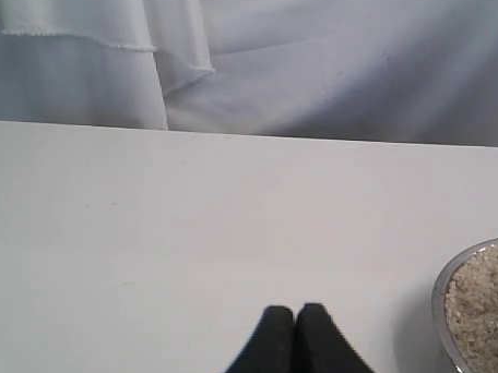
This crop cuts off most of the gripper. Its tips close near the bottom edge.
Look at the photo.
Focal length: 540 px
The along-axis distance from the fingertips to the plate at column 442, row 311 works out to 21 centimetres.
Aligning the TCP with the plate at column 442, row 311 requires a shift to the right.
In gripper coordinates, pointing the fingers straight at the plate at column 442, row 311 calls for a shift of 10 centimetres to the right and 11 centimetres down.
